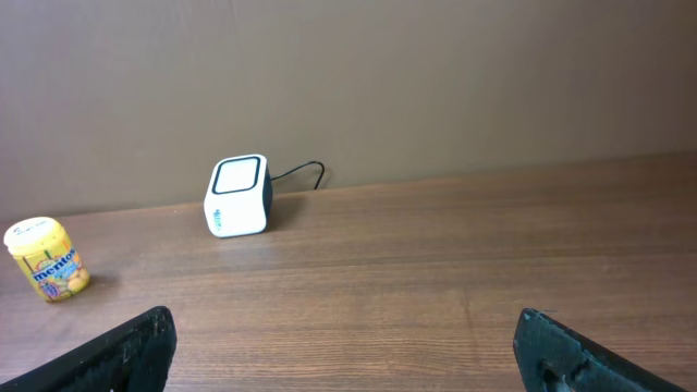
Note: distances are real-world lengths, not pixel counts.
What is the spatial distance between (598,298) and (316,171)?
454 millimetres

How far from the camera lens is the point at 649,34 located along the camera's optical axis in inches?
19.91

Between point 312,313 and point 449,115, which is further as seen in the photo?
point 449,115

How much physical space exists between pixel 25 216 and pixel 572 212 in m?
1.031

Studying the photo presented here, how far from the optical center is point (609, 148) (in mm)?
582

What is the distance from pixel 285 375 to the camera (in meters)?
0.301

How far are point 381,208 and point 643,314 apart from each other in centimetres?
32.8

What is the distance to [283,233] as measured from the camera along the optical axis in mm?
522

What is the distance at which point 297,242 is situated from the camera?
49.4 cm

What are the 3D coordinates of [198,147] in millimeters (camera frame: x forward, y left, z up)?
(649, 270, 87)

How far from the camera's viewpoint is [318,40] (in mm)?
552

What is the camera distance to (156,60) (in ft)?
1.927

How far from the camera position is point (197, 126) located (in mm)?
632

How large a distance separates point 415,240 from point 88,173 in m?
0.653

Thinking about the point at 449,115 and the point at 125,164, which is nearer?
the point at 449,115

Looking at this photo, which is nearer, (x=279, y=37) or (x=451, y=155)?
(x=279, y=37)

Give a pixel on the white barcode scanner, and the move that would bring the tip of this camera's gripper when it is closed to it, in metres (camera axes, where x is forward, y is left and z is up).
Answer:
(236,196), offset (0.422, 0.158, 0.032)

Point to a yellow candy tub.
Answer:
(46, 259)

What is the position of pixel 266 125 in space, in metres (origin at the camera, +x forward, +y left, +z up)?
(0.620, 0.138, 0.121)
